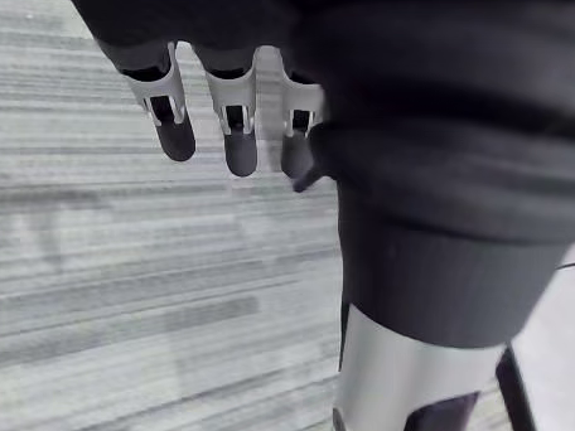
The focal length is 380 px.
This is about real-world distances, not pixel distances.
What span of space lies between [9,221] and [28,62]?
0.771 feet

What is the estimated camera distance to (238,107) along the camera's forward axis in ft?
0.474

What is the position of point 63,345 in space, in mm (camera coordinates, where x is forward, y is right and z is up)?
(495, -282, -165)

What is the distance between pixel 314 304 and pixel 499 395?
49.8 centimetres

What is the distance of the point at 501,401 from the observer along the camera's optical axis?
78.7cm

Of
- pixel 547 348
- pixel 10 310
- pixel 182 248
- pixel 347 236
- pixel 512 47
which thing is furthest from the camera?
pixel 547 348

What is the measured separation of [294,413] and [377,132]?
0.626 meters

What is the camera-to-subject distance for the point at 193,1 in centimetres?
6.5

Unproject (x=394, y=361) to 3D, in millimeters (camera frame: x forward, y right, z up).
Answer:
(64, 19, -25)

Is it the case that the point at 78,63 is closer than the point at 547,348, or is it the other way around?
the point at 78,63

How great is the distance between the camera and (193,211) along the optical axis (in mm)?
611

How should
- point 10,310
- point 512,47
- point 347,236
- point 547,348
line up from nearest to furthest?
1. point 512,47
2. point 347,236
3. point 10,310
4. point 547,348

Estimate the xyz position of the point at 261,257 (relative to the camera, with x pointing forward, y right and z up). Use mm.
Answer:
(637, -43, -71)

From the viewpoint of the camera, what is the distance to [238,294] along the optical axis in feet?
1.979

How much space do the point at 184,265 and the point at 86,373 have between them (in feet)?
0.599

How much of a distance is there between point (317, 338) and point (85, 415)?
1.119ft

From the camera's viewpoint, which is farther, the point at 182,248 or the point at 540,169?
the point at 182,248

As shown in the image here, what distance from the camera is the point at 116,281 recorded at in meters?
0.539

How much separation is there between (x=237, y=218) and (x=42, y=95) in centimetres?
32.6

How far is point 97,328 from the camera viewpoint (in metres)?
0.515

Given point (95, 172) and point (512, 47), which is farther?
point (95, 172)

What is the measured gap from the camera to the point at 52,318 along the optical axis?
498 mm

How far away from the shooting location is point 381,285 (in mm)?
59
